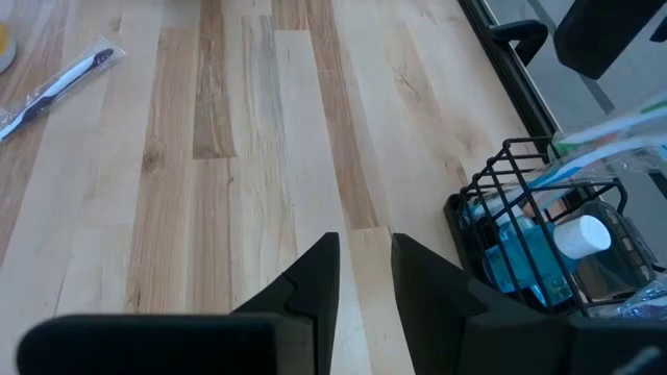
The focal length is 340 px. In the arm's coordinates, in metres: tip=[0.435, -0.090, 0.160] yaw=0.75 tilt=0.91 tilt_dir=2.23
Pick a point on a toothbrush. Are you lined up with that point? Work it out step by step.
Toothbrush: pixel (91, 63)
Going straight down, the gripper lands at: (321, 329)
Offset right in the picture ≈ -0.250 m
Offset up in the picture ≈ 0.252 m
Picture right, in the arm's axes = (cos(yaw), sin(yaw)) = (cos(0.75), sin(0.75)) = (0.732, 0.682)
Picture up, in the arm's axes = (-sin(yaw), cos(yaw)) = (-0.682, 0.732)
Move = offset right × picture right + offset up × picture up = -0.250 × (0.732, 0.682) + 0.252 × (-0.682, 0.732) = (-0.355, 0.014) m
Goal = tip + move = (0.435, -0.090) + (-0.355, 0.014) = (0.080, -0.076) m
Distance to move = √((-0.355)² + 0.014²) = 0.355 m
Lined up (within 0.02 m)? 0.355 ≥ 0.02, so no
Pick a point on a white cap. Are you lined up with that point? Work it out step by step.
White cap: pixel (582, 239)
Going straight down, the gripper lands at: (321, 329)
Offset right in the picture ≈ 0.149 m
Offset up in the picture ≈ 0.040 m
Picture right, in the arm's axes = (cos(yaw), sin(yaw)) = (cos(0.75), sin(0.75)) = (0.732, 0.682)
Picture up, in the arm's axes = (-sin(yaw), cos(yaw)) = (-0.682, 0.732)
Move = offset right × picture right + offset up × picture up = 0.149 × (0.732, 0.682) + 0.040 × (-0.682, 0.732) = (0.082, 0.131) m
Goal = tip + move = (0.435, -0.090) + (0.082, 0.131) = (0.517, 0.041) m
Distance to move = √(0.082² + 0.131²) = 0.155 m
Lined up (within 0.02 m)? 0.155 ≥ 0.02, so no
